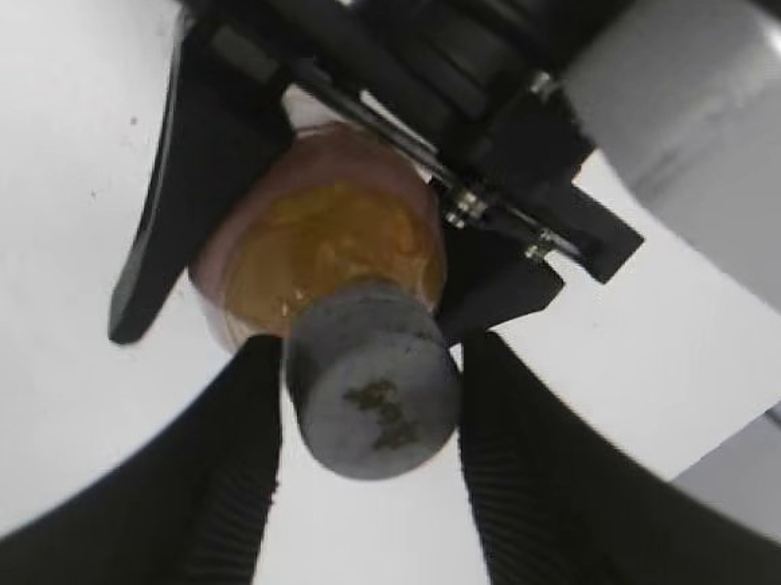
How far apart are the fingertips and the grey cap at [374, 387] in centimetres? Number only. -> 2.0
